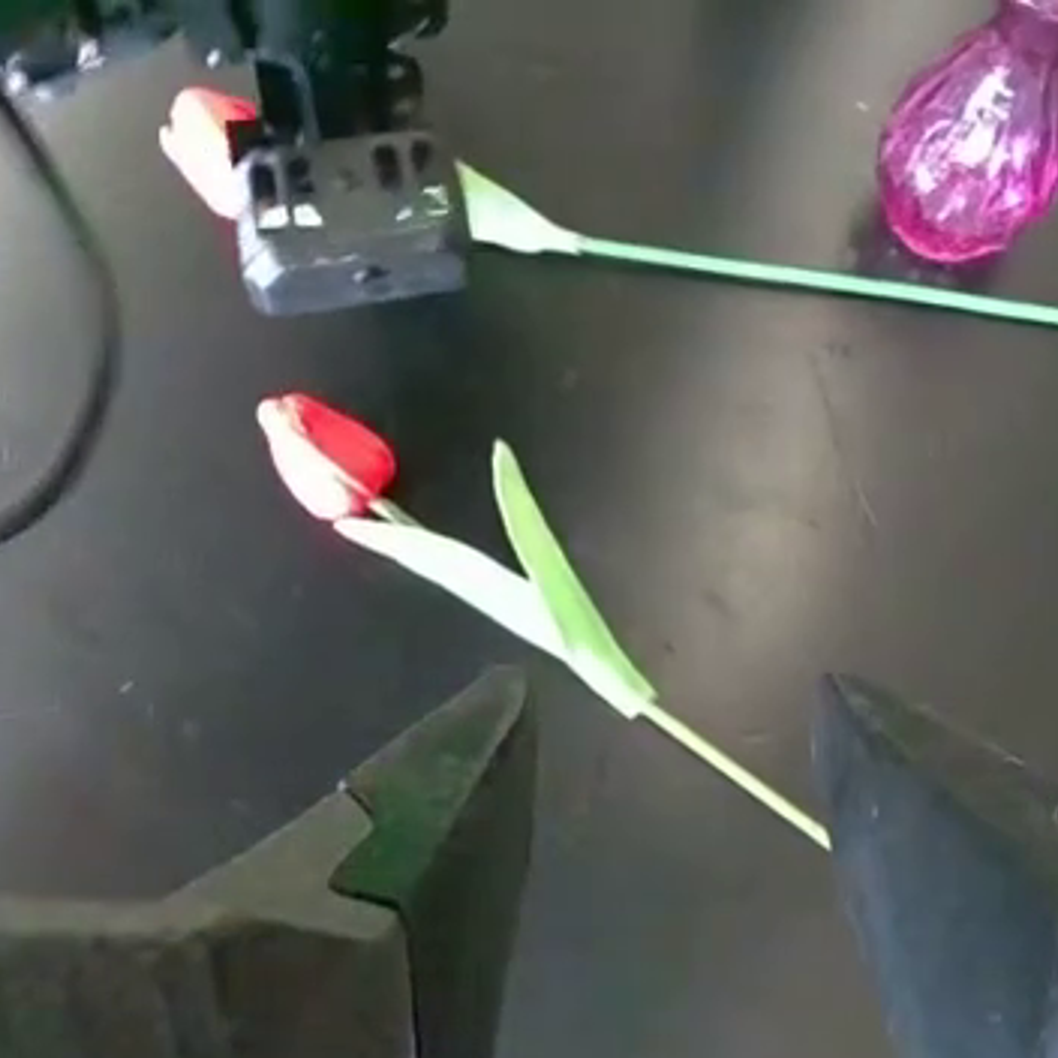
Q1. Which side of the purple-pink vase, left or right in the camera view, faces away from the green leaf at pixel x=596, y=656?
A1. right

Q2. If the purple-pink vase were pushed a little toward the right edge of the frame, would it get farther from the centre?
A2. yes

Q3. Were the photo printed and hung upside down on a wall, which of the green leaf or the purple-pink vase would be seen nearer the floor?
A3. the purple-pink vase

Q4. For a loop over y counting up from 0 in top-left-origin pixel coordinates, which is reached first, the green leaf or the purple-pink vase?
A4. the purple-pink vase

